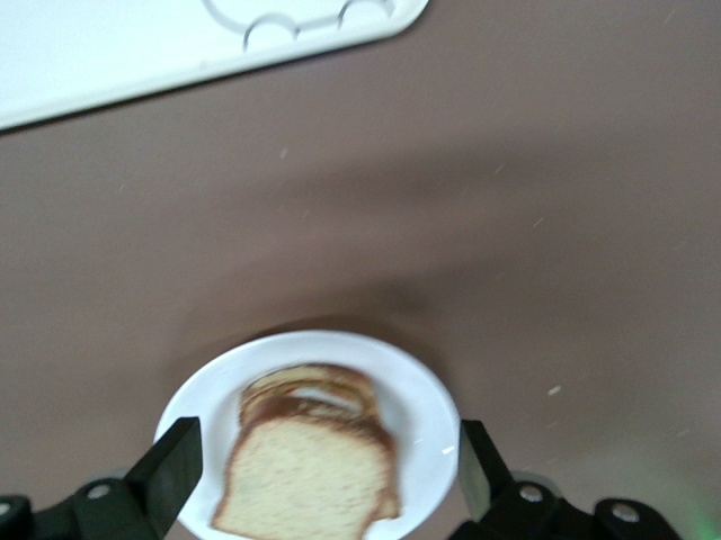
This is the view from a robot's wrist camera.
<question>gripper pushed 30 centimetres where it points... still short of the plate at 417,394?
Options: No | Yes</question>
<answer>No</answer>
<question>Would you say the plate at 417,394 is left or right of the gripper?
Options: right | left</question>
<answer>right</answer>
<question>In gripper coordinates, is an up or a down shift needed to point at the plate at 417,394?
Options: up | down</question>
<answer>down</answer>
